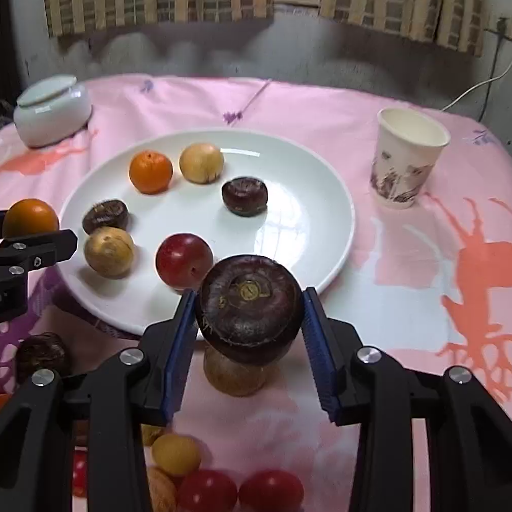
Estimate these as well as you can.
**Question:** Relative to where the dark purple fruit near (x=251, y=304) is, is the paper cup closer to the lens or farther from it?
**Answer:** farther

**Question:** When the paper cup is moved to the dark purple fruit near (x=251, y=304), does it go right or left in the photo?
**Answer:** left

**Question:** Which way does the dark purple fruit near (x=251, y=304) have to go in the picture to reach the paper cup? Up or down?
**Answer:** up

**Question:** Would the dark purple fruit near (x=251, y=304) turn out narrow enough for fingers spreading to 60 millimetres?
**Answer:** Yes.

